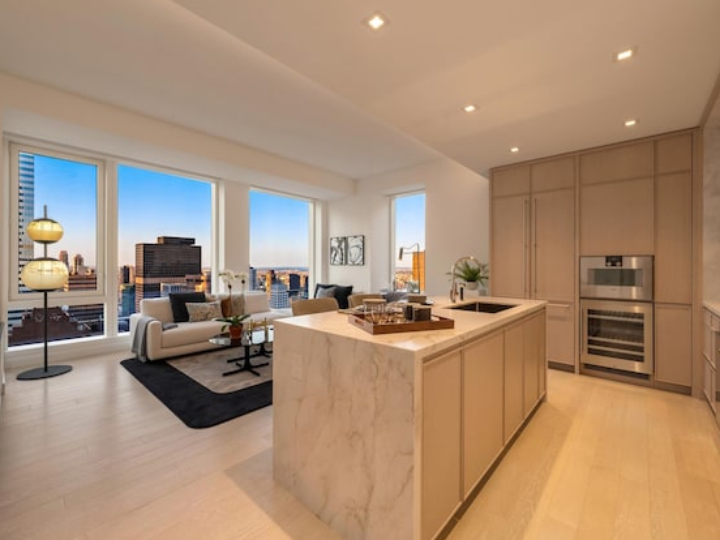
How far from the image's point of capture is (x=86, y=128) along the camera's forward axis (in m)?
3.63

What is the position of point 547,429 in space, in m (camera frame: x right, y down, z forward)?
(1.44, 1.23, 2.63)

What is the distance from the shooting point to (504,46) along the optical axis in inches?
80.9

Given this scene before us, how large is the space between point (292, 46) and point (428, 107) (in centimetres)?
126

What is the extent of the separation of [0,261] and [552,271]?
5.80 meters

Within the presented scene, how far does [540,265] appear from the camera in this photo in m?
4.09

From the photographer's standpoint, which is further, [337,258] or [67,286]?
[337,258]

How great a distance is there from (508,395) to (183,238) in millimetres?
5351

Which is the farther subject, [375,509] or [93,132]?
[93,132]

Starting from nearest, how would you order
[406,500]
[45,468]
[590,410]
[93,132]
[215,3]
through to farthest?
[406,500], [215,3], [45,468], [590,410], [93,132]

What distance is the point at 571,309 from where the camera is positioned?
3.87 metres

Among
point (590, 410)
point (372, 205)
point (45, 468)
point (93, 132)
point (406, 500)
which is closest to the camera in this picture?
point (406, 500)

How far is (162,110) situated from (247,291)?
10.5 ft

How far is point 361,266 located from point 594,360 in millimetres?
4201

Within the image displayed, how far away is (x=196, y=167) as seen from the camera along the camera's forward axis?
5181 mm

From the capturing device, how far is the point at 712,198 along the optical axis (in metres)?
3.17

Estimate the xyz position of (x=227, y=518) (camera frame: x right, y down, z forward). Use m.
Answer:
(-0.68, 1.26, 1.70)

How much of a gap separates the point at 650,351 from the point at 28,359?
6.95m

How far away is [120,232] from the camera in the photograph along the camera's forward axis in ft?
16.0

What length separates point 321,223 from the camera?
7.59m

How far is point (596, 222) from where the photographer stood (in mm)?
3720

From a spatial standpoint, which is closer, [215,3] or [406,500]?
[406,500]

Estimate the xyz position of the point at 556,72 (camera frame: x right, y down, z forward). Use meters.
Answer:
(1.34, -1.35, 2.32)
